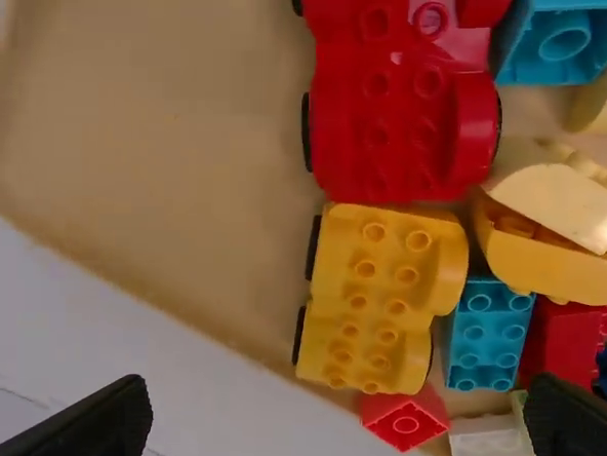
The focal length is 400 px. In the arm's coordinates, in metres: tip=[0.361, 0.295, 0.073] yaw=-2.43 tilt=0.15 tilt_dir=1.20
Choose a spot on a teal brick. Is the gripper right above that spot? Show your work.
Teal brick: at (490, 338)
Where the gripper would land: (360, 255)
Offset right in the image ≈ 0.057 m
Offset up in the image ≈ -0.044 m
Image right, in the arm's axes = (cos(yaw), sin(yaw)) = (cos(-2.43), sin(-2.43)) = (-0.757, -0.653)
Image up, in the arm's axes = (-sin(yaw), cos(yaw)) = (0.653, -0.757)
Move = offset right * image right + offset up * image up = 0.057 * (-0.757, -0.653) + (-0.044) * (0.653, -0.757) = (-0.072, -0.004) m
Goal = tip + move = (0.361, 0.295) + (-0.072, -0.004) = (0.289, 0.291) m
Length of the move = sqrt((-0.072)^2 + (-0.004)^2) = 0.072 m
Lined up (within 0.02 m)? 0.072 >= 0.02, so no
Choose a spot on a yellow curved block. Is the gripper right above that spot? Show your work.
Yellow curved block: at (564, 262)
Where the gripper would land: (360, 255)
Offset right in the image ≈ 0.072 m
Offset up in the image ≈ 0.001 m
Image right, in the arm's axes = (cos(yaw), sin(yaw)) = (cos(-2.43), sin(-2.43)) = (-0.757, -0.653)
Image up, in the arm's axes = (-sin(yaw), cos(yaw)) = (0.653, -0.757)
Move = offset right * image right + offset up * image up = 0.072 * (-0.757, -0.653) + 0.001 * (0.653, -0.757) = (-0.054, -0.048) m
Goal = tip + move = (0.361, 0.295) + (-0.054, -0.048) = (0.307, 0.247) m
Length of the move = sqrt((-0.054)^2 + (-0.048)^2) = 0.072 m
Lined up (within 0.02 m)? 0.072 >= 0.02, so no
